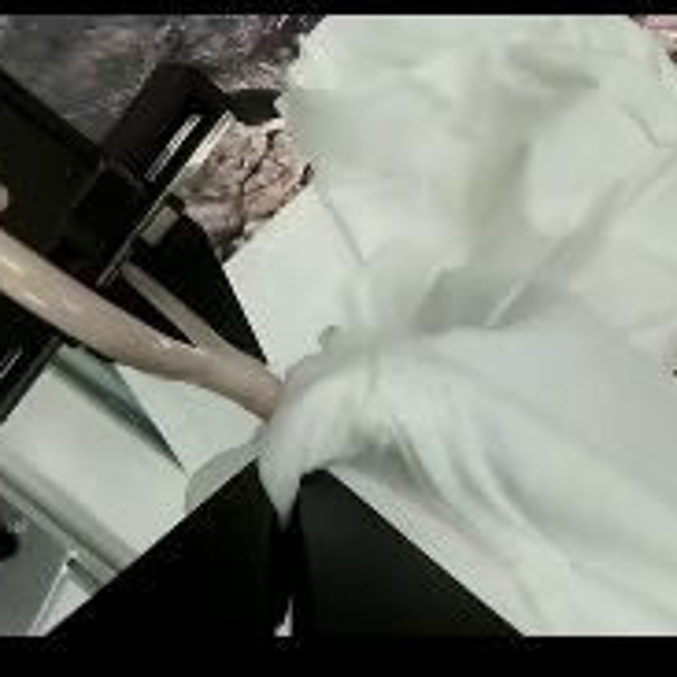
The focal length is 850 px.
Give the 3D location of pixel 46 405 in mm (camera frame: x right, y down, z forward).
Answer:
(-188, 43, 534)

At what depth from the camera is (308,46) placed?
0.43m

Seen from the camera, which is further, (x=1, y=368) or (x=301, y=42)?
(x=301, y=42)

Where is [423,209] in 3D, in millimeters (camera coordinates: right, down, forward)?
(41, -63, 422)

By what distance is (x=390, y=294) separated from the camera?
0.43 m

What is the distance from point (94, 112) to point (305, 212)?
0.482 ft

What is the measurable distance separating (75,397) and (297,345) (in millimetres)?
161

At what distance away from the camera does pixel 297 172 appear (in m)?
0.45

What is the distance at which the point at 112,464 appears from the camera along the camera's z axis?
1.709 feet

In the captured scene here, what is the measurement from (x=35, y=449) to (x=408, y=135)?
0.32 m

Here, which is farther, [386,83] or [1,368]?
[386,83]

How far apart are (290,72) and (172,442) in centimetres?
21.9

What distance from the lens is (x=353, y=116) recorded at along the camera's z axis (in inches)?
16.46

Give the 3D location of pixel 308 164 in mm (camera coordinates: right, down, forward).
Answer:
(-16, -91, 449)

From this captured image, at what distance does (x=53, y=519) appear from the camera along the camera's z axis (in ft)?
1.76

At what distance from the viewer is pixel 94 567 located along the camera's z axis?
0.53m

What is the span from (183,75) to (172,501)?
30.2 centimetres

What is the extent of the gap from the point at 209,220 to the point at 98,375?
0.412ft

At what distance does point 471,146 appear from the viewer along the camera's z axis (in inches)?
15.68

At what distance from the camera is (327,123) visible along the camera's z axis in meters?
0.43
